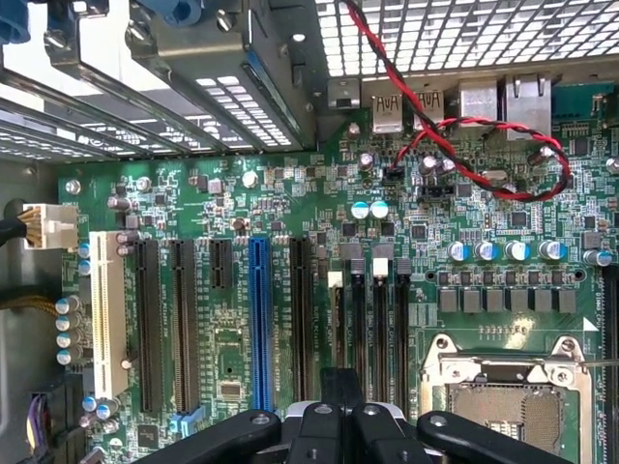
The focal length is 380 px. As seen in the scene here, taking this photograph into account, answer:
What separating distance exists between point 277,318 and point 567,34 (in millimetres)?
164

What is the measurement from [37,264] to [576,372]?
27.7cm

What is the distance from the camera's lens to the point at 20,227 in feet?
0.546

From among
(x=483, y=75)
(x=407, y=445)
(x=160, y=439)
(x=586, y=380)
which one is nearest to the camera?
(x=407, y=445)

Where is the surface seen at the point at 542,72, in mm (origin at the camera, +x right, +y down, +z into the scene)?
(91, -64, 147)

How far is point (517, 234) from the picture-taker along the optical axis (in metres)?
0.179

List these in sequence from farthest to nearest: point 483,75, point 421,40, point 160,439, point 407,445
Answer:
point 160,439 → point 483,75 → point 421,40 → point 407,445

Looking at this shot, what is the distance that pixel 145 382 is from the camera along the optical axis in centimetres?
19.7

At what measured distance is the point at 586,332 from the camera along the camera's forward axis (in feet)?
0.576

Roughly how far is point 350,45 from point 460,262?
112 mm

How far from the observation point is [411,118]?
7.01 inches

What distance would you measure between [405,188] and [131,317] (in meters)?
0.160

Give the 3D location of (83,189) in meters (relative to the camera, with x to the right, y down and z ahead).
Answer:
(-0.124, -0.026, 0.208)

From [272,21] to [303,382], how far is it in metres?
0.156

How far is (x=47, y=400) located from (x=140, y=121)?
0.149m

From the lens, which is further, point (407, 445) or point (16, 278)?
point (16, 278)

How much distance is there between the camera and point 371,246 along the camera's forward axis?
0.618ft

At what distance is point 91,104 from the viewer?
121 millimetres

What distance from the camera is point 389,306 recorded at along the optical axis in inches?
7.37

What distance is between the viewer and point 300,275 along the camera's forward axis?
18.5 cm

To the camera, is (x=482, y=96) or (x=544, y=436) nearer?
(x=482, y=96)

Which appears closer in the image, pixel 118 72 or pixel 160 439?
pixel 118 72

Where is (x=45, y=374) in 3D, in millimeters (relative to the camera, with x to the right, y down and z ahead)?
(-143, 75, 205)
